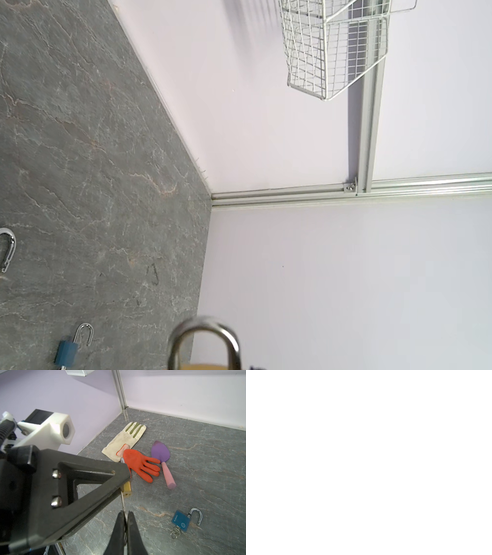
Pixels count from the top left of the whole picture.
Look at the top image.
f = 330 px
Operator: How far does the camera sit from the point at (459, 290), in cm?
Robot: 73.5 cm
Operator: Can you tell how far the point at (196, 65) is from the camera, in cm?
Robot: 63.0 cm
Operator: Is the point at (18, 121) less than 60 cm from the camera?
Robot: Yes
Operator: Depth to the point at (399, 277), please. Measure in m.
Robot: 0.766 m
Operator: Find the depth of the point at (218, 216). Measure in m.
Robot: 0.926 m
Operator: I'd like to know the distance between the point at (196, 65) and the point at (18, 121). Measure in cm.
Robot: 37.5 cm
